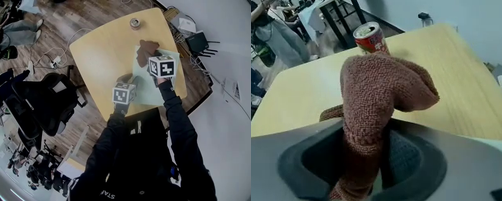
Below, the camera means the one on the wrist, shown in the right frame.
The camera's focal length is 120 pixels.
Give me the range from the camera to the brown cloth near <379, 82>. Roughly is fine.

~8 centimetres

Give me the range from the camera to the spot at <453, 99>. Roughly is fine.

~18 centimetres

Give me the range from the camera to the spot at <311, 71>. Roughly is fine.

~34 centimetres

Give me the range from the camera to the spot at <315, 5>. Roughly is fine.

~91 centimetres

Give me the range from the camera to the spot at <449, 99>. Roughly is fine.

~18 centimetres

